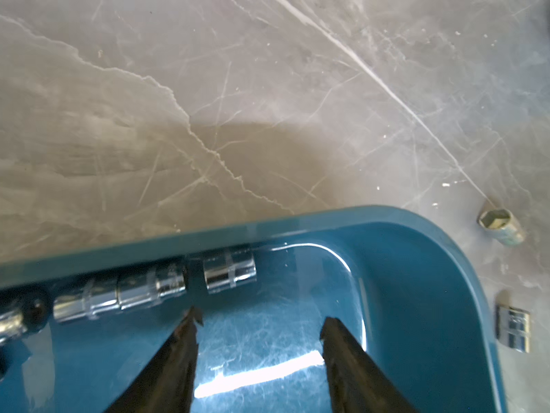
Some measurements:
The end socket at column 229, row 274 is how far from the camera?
Its depth is about 110 mm.
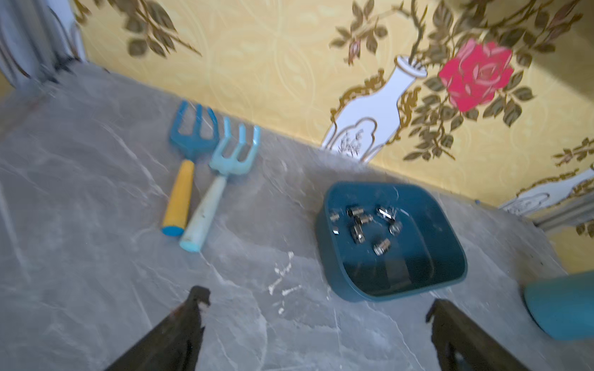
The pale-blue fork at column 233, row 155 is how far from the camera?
Its depth is about 401 mm.
